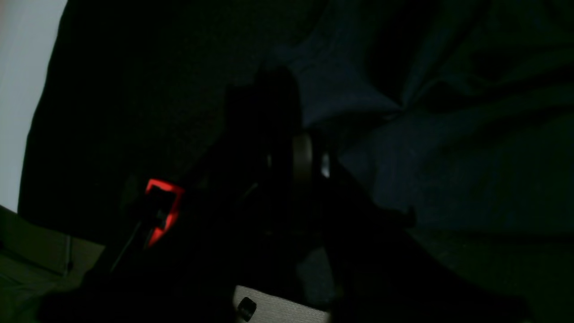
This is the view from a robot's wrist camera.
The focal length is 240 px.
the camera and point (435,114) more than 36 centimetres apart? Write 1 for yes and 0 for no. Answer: 0
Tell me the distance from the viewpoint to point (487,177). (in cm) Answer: I'd say 15.2 centimetres.
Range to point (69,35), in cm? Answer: It's about 22.1 centimetres away.
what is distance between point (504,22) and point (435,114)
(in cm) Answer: The distance is about 8.1 centimetres.
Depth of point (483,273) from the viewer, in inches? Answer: 6.3 inches from the camera.
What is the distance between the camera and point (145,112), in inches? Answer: Depth: 7.9 inches.
